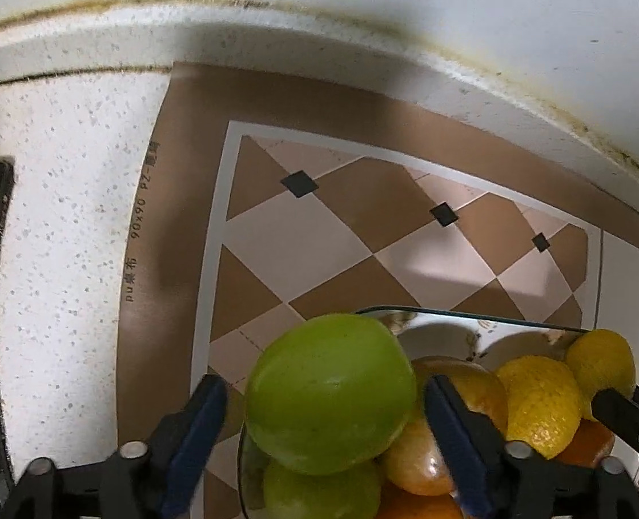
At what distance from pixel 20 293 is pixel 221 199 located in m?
0.130

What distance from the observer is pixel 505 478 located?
61mm

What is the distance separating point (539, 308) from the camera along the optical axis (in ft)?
0.674

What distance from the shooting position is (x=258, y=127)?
0.568 feet

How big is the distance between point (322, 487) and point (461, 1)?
207 mm

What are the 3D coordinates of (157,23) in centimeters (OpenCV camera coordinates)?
(-7.7, -11.4, 12.6)

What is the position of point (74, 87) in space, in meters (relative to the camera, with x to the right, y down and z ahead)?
(-0.145, -0.106, 0.153)

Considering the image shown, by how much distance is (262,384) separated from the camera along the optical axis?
10.2 centimetres

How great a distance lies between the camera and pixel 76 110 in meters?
0.153

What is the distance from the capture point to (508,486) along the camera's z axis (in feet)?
0.191

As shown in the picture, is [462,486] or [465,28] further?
[465,28]

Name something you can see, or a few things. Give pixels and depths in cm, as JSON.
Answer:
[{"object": "fruit plate", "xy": [464, 321], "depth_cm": 16.2}]

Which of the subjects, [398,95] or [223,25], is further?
[398,95]

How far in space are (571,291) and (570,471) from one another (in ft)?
0.663

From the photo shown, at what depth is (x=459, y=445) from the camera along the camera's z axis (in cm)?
7.7

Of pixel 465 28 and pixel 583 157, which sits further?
pixel 583 157

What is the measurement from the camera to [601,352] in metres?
0.147

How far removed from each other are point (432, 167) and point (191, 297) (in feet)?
0.492
